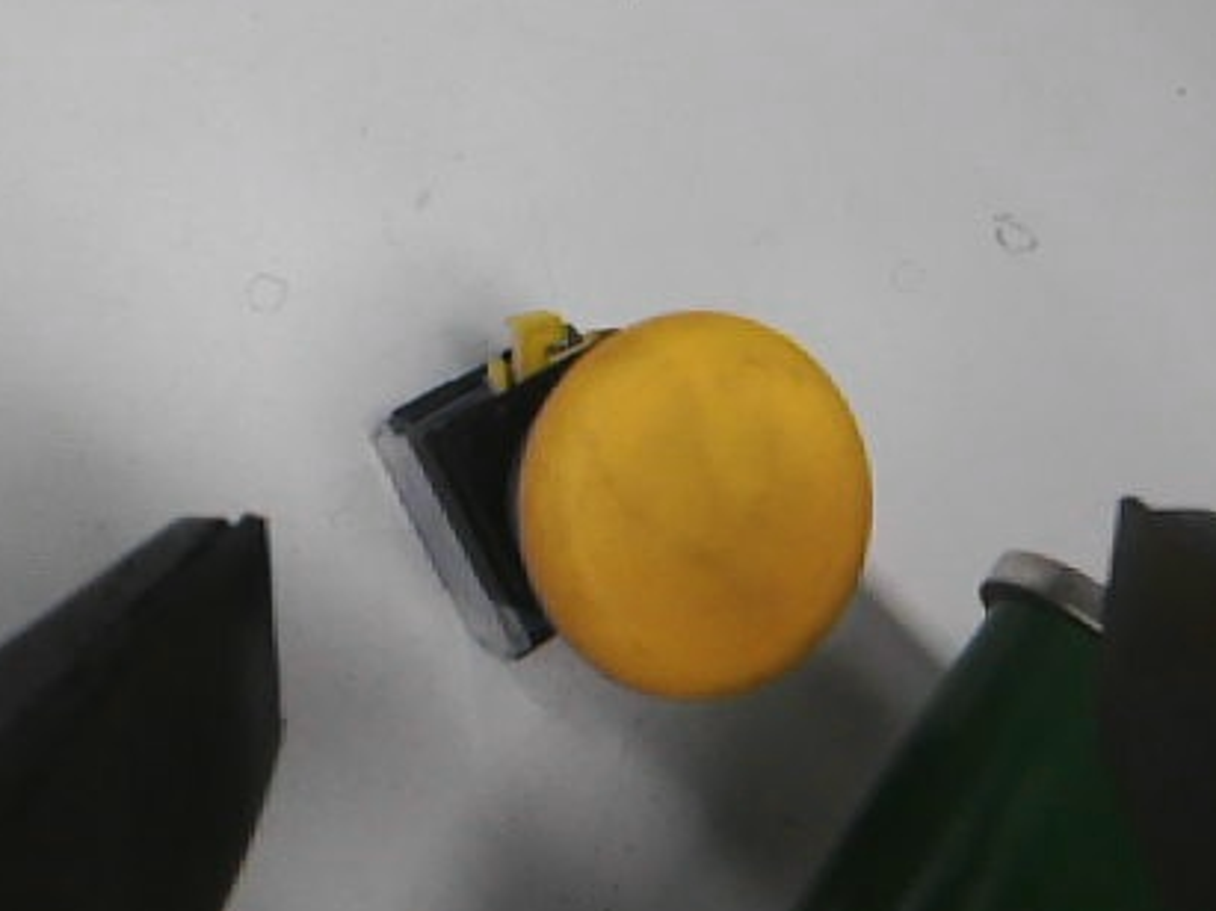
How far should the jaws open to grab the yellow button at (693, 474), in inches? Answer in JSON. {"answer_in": 1.5}
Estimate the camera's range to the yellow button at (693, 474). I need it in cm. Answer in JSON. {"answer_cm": 14.5}
